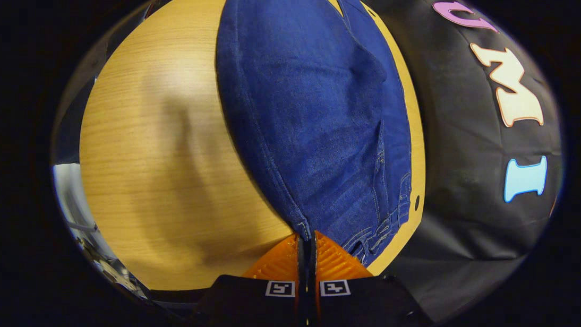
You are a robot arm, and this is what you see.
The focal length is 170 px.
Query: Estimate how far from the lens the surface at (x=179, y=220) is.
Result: About 8.0 centimeters
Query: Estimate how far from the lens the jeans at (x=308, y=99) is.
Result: About 13.3 centimeters
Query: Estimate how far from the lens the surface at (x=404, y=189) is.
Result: About 27.9 centimeters
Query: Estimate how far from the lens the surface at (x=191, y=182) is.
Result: About 8.7 centimeters
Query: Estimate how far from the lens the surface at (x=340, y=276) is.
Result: About 6.8 centimeters
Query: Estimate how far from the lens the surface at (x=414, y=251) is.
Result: About 53.9 centimeters
